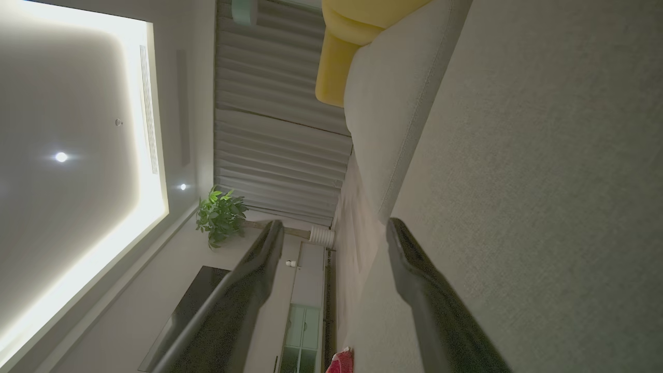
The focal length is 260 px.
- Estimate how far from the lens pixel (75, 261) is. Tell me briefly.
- 227.0 centimeters or so.
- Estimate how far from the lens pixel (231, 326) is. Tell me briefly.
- 6.6 centimeters or so.
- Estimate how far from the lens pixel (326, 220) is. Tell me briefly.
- 450.6 centimeters or so.
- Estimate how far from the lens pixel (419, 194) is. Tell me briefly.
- 33.8 centimeters or so.
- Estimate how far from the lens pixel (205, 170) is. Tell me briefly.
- 404.1 centimeters or so.
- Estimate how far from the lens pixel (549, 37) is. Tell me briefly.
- 17.3 centimeters or so.
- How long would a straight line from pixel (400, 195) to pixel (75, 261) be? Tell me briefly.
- approx 313.8 centimeters
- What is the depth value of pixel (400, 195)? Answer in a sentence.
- It's 44.5 centimeters away.
